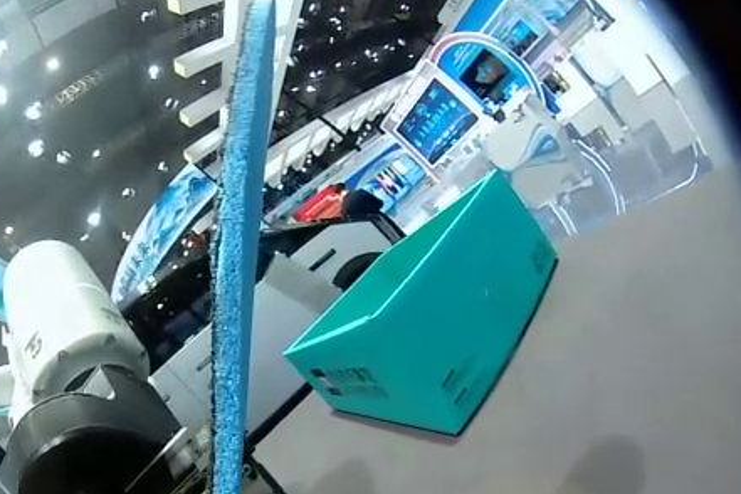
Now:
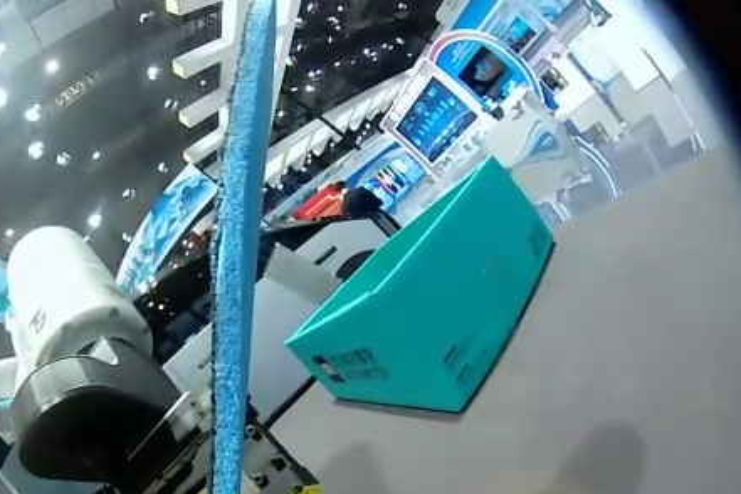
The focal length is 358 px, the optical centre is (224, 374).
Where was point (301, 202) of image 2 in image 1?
[301, 202]
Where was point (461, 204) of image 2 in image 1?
[464, 222]
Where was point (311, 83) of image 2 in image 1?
[312, 83]
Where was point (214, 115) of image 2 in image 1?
[214, 114]
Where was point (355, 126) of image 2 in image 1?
[356, 127]
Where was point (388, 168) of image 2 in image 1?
[389, 169]
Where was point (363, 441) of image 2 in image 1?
[360, 457]
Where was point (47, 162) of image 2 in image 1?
[48, 160]
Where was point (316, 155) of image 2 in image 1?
[316, 155]
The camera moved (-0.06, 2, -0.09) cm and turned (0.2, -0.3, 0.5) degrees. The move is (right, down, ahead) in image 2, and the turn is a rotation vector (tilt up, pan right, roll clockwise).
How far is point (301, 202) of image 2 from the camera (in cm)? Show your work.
Same point in image 1: (301, 202)
Lens distortion: too large to triangulate
Depth by eye ≈ 694.8 cm
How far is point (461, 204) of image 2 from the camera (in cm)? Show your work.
Same point in image 1: (464, 222)
Lens distortion: too large to triangulate
Depth by eye ≈ 27.5 cm
